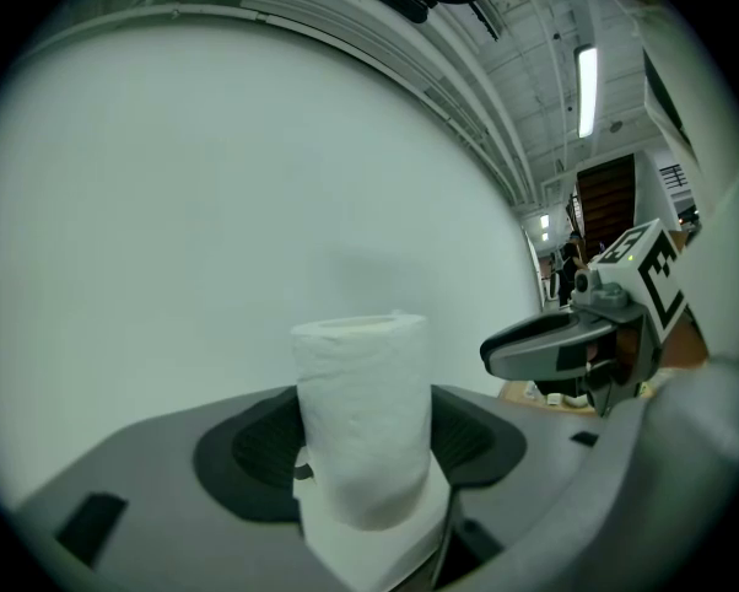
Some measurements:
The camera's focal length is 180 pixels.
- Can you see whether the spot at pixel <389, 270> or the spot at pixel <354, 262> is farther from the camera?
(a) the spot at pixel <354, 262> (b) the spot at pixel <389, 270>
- (b) the spot at pixel <389, 270>
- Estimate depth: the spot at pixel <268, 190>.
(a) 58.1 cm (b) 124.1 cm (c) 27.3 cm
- (c) 27.3 cm
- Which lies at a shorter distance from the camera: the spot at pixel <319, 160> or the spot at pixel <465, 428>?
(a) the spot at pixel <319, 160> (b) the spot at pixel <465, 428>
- (b) the spot at pixel <465, 428>
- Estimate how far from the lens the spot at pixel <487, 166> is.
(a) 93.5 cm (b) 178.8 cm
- (b) 178.8 cm
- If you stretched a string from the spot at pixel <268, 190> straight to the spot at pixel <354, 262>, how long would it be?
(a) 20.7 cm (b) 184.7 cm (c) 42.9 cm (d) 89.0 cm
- (a) 20.7 cm
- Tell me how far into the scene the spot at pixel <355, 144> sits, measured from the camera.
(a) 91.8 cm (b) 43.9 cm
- (b) 43.9 cm
